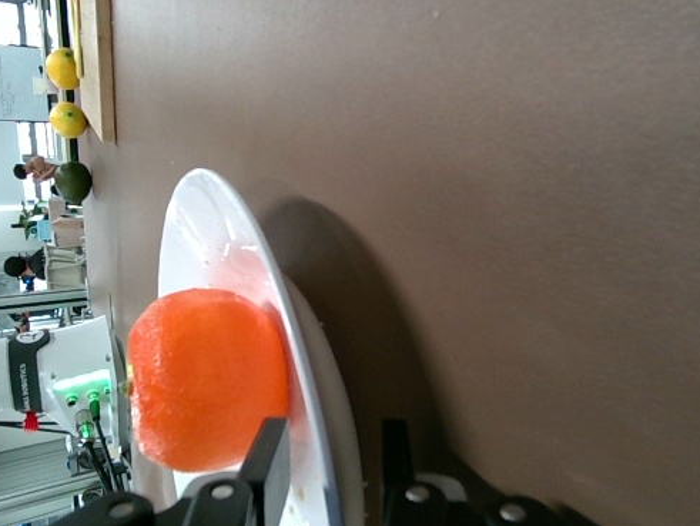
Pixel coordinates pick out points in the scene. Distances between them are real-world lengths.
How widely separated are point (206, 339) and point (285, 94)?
0.325 feet

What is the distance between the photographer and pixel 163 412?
0.639 ft

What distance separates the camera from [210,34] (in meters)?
0.304

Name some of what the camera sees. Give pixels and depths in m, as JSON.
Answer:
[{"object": "orange", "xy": [206, 378], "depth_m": 0.196}, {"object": "plate", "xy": [218, 214], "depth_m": 0.239}]

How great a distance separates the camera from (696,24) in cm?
7.9

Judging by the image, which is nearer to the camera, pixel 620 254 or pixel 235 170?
pixel 620 254

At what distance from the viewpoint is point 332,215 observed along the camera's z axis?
0.624 ft

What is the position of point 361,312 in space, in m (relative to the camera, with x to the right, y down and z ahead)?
(0.004, 0.016, 0.178)

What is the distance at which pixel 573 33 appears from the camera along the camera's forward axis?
0.099m

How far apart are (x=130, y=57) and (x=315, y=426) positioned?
0.536m

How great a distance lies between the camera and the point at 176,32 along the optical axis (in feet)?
1.231

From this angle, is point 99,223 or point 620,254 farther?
point 99,223

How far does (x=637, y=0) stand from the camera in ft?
0.285

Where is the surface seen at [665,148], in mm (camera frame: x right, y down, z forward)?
(50, -18, 85)

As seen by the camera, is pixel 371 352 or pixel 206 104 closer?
pixel 371 352

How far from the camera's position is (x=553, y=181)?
4.16 inches

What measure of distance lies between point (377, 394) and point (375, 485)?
0.031 metres
